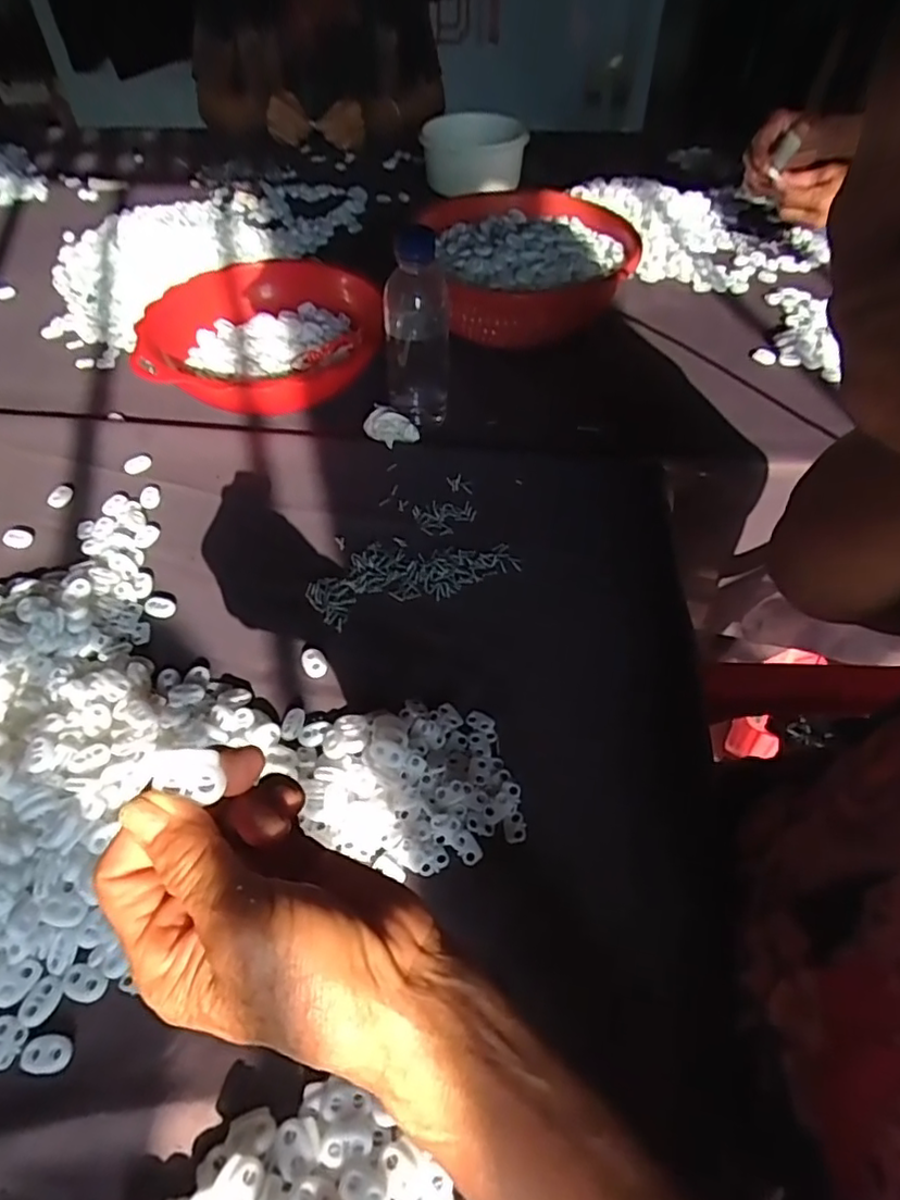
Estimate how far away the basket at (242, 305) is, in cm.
67.5
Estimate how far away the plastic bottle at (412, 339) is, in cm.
60.3
